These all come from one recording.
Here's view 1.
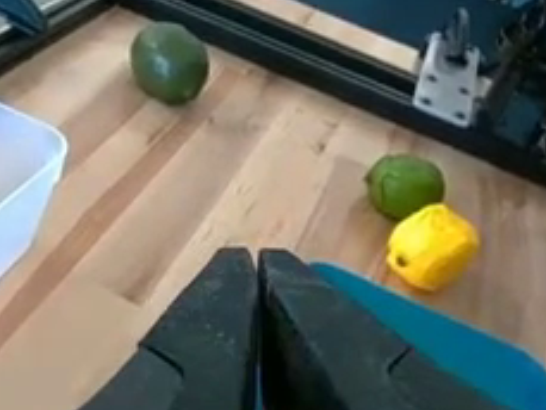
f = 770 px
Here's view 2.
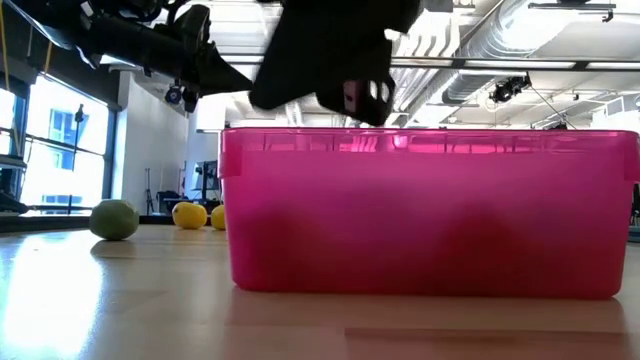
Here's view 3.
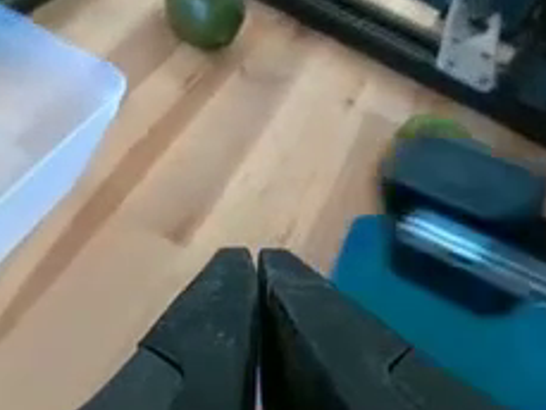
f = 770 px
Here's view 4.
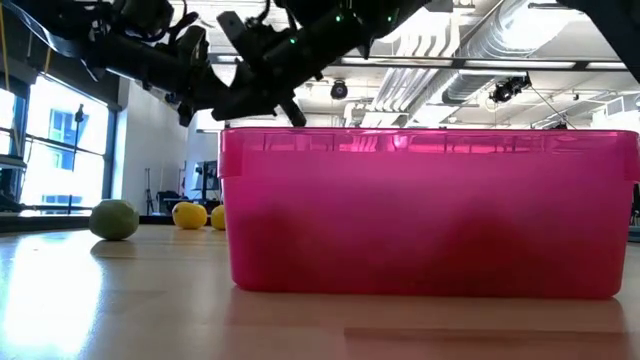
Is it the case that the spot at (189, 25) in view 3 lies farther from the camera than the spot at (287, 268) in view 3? Yes
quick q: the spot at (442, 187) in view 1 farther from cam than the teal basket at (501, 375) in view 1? Yes
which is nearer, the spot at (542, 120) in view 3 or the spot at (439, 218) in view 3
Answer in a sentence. It looks like the spot at (439, 218) in view 3 is nearer.
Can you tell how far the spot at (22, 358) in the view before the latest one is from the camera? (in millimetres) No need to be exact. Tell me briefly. Looks like 327 millimeters.
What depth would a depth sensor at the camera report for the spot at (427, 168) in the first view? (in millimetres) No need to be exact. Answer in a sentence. Its depth is about 548 millimeters.
